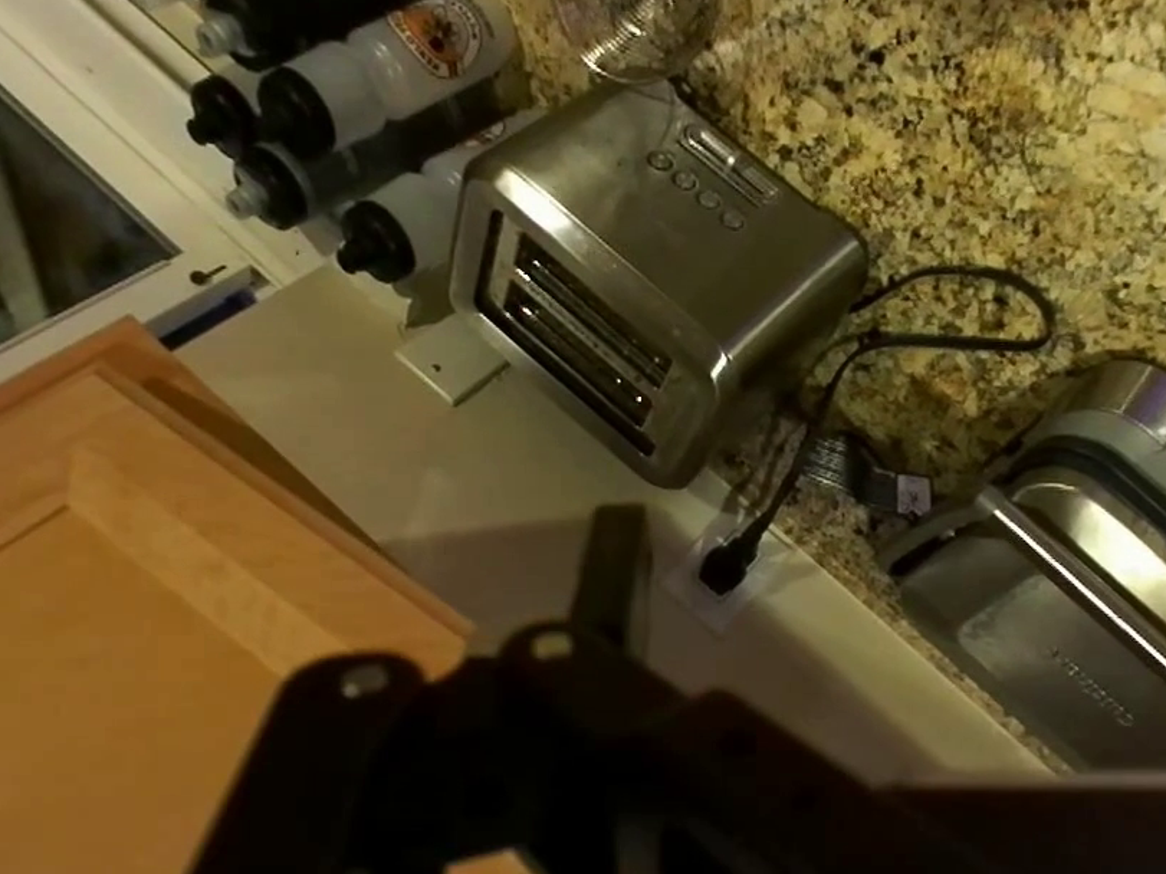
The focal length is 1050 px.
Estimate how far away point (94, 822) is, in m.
0.393
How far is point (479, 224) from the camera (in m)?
0.781
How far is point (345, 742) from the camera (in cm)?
9.8
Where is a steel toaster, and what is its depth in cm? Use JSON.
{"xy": [659, 273], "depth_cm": 73.5}
